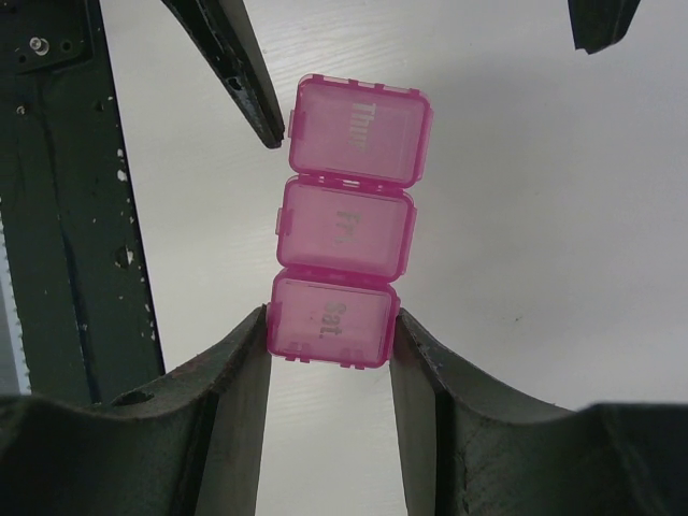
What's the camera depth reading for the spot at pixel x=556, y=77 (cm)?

28.4 cm

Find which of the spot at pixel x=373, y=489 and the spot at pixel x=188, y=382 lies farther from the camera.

the spot at pixel x=373, y=489

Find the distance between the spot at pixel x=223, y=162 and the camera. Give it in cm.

32.3 cm

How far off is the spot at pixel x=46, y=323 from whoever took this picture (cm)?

34.3 cm

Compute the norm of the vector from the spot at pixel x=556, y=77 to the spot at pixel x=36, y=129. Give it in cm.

40.2 cm

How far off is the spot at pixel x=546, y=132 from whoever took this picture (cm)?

28.6 cm

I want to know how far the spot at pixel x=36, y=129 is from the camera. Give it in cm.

34.2 cm

